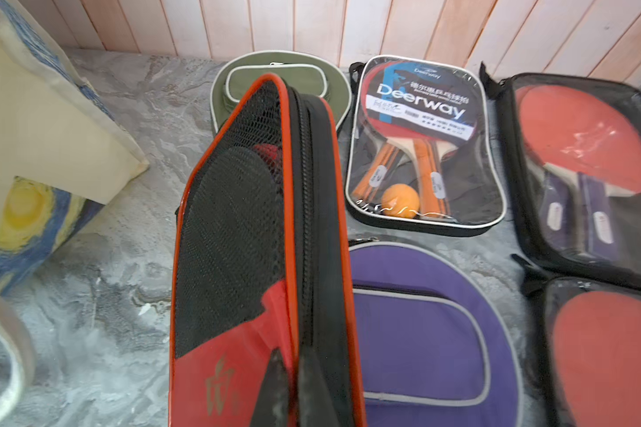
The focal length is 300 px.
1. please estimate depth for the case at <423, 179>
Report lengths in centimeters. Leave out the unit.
33.2
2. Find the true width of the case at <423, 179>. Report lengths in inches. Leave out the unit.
6.4
